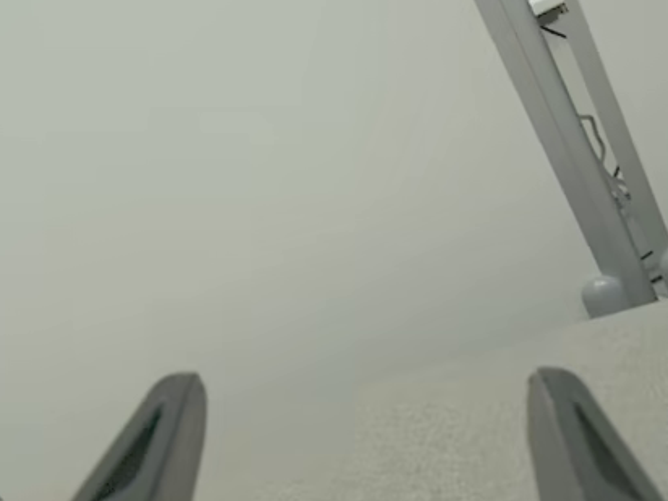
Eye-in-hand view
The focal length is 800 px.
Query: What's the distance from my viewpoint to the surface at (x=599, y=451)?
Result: It's about 88 mm away.
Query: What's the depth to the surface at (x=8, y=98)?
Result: Maybe 816 mm.
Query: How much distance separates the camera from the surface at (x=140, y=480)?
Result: I'd say 85 mm.
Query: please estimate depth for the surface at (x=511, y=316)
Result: The surface at (x=511, y=316) sits about 778 mm away.
